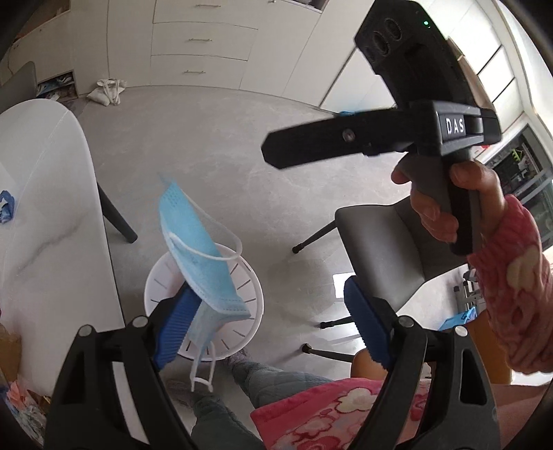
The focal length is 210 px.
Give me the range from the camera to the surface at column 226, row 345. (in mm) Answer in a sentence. Relative to the camera, the surface at column 226, row 345 sits at a depth of 410 mm.
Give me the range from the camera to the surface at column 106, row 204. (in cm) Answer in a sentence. Relative to the camera, the surface at column 106, row 204 sits at a depth of 53 cm.
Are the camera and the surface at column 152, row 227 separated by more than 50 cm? yes
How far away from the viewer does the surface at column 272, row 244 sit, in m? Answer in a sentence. The distance from the camera to the surface at column 272, row 244 is 1.08 m.
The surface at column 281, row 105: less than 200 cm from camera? yes
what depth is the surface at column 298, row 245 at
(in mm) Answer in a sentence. The distance between the lens and the surface at column 298, row 245 is 1062 mm.
